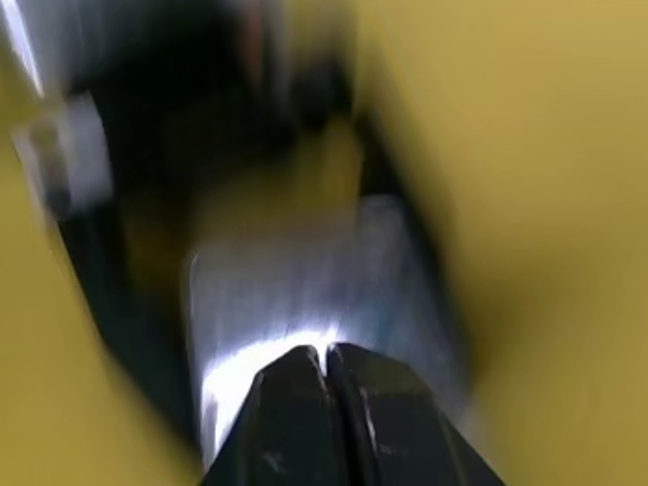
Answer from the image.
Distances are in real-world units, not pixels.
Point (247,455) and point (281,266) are 3 in apart.
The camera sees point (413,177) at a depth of 6 in.
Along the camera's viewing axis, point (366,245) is 6 in out.
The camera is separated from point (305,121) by 7 in.
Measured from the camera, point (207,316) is 6 in away.
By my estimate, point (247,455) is 3 in from the camera.
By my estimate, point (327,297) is 6 in from the camera.
